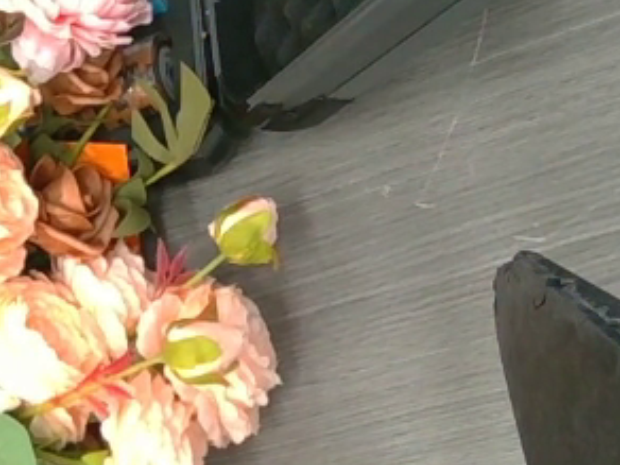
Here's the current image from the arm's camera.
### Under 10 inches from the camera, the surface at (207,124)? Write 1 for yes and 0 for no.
0

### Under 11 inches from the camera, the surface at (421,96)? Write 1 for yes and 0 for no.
0

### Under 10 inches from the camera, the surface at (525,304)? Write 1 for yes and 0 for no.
1

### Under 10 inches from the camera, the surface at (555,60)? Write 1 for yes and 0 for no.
0

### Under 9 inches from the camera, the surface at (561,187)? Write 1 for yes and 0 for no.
0

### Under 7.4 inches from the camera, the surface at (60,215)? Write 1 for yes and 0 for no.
0

